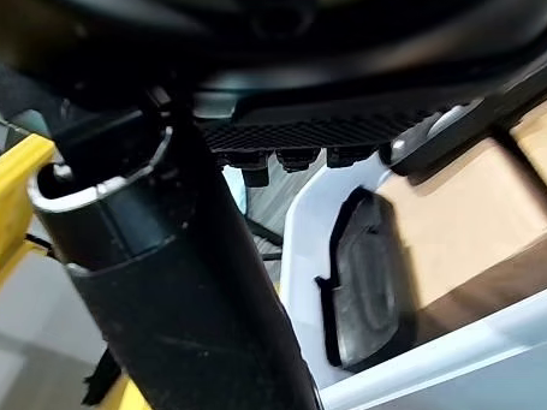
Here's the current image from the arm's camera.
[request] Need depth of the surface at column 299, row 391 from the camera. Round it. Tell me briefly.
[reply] Depth: 3 inches.
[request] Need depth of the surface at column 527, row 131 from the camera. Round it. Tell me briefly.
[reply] Depth: 16 inches.
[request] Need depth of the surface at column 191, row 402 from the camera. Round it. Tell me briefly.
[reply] Depth: 3 inches.
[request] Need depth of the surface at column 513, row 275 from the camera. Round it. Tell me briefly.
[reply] Depth: 14 inches.
